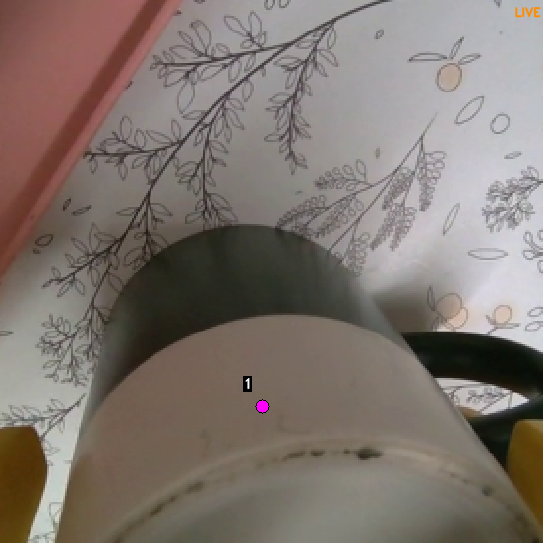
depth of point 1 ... 2 in
